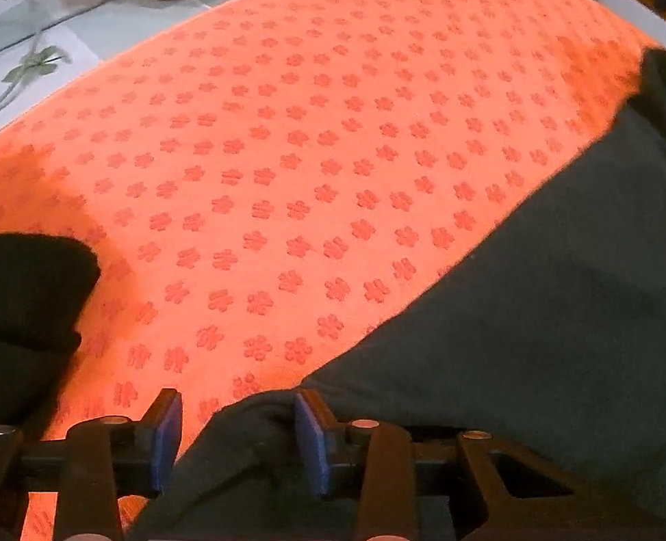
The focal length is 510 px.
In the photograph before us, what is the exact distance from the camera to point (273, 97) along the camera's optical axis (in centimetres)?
30.6

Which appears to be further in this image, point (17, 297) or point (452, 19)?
point (452, 19)

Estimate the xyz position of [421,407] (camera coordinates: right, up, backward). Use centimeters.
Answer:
(3.2, -4.8, -17.6)

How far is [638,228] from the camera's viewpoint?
23.6cm

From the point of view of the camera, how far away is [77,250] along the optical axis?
22.7 centimetres

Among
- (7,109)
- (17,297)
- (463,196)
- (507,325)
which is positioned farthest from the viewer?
(7,109)

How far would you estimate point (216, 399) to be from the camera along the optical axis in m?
0.21

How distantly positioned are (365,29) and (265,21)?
7.5 centimetres

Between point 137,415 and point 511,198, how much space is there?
21.8 cm

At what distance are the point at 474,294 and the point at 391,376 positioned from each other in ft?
0.18

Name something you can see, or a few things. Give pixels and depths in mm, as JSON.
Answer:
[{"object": "dark grey garment", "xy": [591, 293], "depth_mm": 212}]

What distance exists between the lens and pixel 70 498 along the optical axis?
0.07 metres

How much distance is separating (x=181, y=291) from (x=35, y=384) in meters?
0.08

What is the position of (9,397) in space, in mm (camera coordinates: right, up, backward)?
(-129, -53, -175)

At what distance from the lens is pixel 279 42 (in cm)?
33.7

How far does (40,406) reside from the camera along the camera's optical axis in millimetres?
192

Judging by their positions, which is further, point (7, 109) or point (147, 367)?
point (7, 109)

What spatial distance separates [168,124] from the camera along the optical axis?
29.3 centimetres
